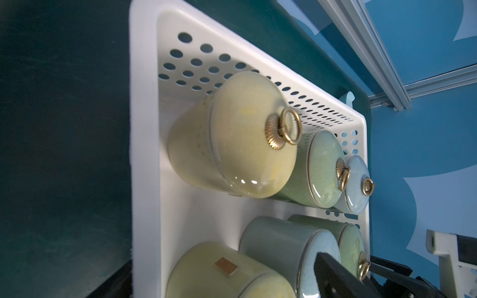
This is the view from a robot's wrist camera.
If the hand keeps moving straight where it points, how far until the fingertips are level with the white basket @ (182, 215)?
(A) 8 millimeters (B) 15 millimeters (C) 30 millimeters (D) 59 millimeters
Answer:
(D) 59 millimeters
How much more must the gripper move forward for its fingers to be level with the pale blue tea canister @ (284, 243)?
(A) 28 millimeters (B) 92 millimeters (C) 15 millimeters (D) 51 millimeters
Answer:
(D) 51 millimeters
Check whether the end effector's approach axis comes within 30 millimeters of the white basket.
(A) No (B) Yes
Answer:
(A) No
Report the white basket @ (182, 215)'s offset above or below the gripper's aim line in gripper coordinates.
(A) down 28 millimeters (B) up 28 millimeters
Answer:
(A) down 28 millimeters
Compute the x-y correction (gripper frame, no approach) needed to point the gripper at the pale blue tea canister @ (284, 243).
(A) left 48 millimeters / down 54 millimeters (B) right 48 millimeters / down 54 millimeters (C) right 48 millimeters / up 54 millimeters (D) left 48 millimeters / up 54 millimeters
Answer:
(B) right 48 millimeters / down 54 millimeters
